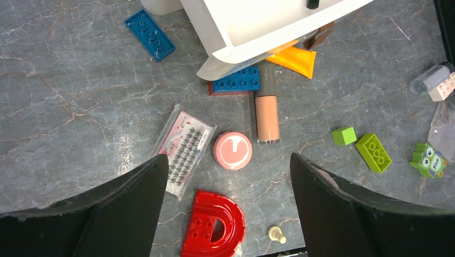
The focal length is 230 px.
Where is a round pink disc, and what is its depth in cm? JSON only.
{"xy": [232, 150], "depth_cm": 32.8}
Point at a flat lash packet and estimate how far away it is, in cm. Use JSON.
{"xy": [184, 150], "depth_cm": 32.4}
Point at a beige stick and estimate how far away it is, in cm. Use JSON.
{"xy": [266, 109], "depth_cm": 33.4}
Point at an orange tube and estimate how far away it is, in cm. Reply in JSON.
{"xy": [294, 59], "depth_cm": 36.3}
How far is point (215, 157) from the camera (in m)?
0.33
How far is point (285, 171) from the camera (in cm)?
37.0
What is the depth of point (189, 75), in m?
0.33
